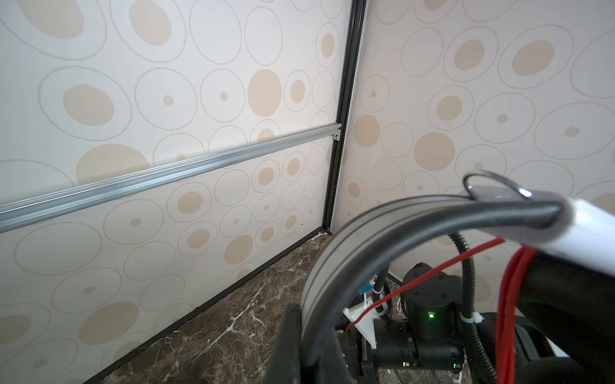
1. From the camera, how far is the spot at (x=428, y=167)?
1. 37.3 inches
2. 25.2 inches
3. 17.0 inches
2
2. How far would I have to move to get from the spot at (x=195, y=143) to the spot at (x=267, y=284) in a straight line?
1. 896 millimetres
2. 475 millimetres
2
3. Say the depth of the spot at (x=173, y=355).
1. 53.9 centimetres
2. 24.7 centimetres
1
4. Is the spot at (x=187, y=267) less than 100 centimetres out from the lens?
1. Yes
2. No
1
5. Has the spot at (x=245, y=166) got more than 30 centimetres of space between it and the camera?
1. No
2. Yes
2
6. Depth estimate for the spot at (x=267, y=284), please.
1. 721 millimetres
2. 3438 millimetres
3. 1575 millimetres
1
